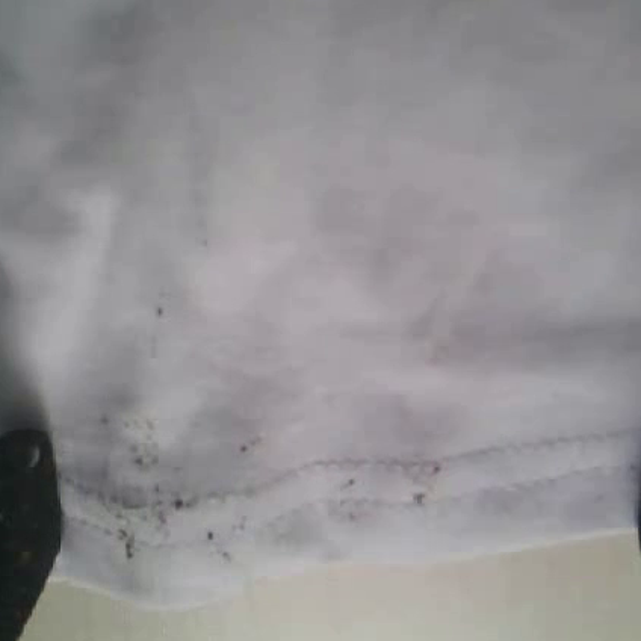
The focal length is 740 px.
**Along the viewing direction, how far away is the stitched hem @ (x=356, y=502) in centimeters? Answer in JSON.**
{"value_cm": 11.9}

